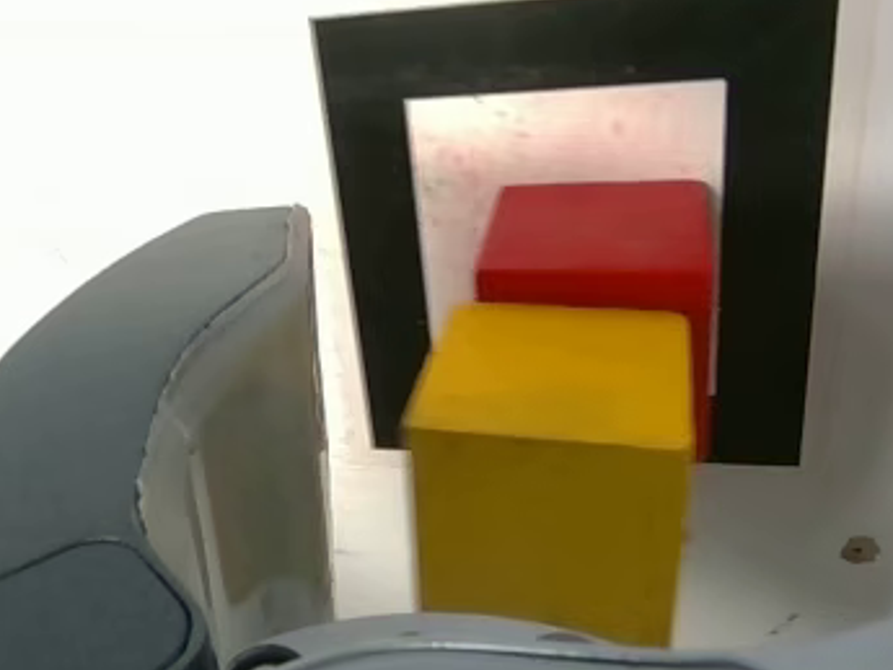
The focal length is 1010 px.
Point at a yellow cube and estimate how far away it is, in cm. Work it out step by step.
Pixel: (552, 412)
Edge pixels: (413, 465), (687, 480)
Span in the image = √((687 − 413)² + (480 − 465)²) = 274 px
Actual span ≈ 4.0 cm
Depth = focal length × actual span / span in the image = 1010 × 4.0 / 274 = 14.7 cm
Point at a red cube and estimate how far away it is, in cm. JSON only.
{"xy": [614, 244], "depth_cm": 18.0}
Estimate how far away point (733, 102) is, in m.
0.19
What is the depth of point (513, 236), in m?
0.19
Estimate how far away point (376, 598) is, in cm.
28.0
